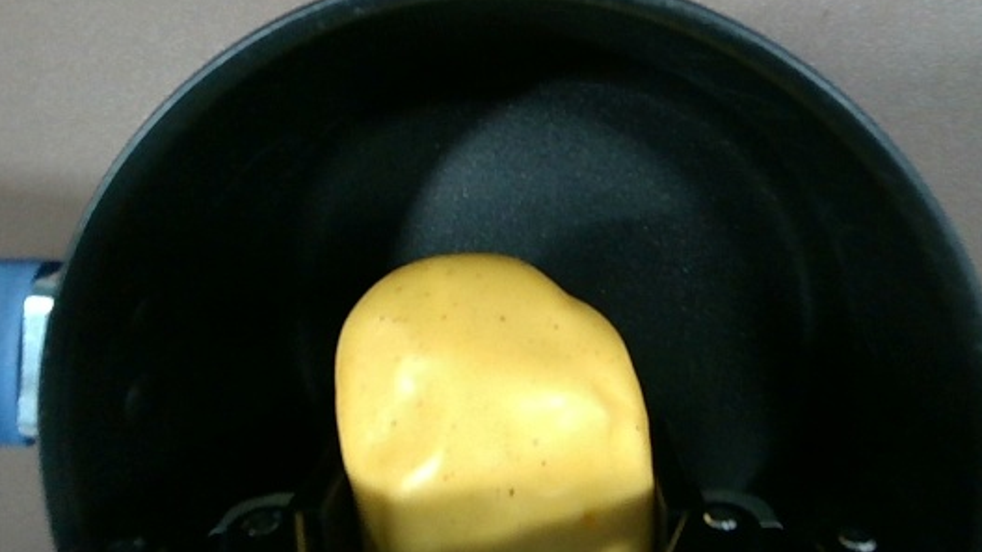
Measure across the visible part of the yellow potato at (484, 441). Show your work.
Physical size ≈ 5.6 cm
Edges: (339, 441), (650, 441)
Size in the image = 650 − 339 = 311 px
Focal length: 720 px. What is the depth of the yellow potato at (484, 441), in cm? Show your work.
Distance = focal length × physical size ÷ size in the image = 720 × 5.6 ÷ 311 = 13.0 cm
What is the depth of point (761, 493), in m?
0.20
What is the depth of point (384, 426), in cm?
12.5
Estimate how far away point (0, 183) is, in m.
0.22
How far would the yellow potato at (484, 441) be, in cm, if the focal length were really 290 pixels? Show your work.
Distance = focal length × physical size ÷ size in the image = 290 × 5.6 ÷ 311 = 5.2 cm
